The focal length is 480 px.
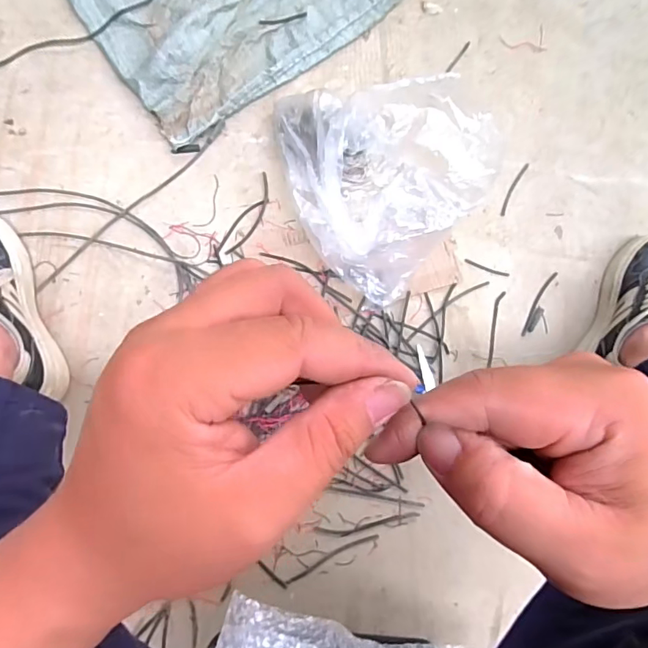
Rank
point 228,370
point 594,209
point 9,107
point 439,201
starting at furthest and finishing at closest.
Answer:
point 594,209 > point 9,107 > point 439,201 > point 228,370

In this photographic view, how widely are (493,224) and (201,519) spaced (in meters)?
0.700

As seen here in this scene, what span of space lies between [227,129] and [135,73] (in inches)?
5.65

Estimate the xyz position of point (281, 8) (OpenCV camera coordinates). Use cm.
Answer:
(-6.4, -47.8, 72.7)

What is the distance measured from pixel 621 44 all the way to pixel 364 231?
589 mm

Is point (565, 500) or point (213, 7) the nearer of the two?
point (565, 500)

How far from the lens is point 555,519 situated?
0.137m

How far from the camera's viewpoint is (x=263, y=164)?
2.291 ft

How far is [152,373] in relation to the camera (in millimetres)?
125

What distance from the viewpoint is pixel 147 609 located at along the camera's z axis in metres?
0.609

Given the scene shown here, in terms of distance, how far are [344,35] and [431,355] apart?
0.504 m

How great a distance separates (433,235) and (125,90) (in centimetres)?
48.6

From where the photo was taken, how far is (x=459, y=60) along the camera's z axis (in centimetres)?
75.6

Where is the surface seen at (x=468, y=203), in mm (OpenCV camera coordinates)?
(180, -149, 595)

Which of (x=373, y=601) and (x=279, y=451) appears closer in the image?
(x=279, y=451)

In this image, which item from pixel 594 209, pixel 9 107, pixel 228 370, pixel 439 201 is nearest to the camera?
pixel 228 370

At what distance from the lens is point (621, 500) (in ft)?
0.462

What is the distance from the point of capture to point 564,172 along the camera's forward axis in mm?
757

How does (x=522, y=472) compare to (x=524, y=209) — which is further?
(x=524, y=209)

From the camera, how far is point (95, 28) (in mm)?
691

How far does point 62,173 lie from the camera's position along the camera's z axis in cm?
66.7

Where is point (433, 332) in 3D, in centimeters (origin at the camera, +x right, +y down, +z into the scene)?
(15.7, 1.3, 68.7)
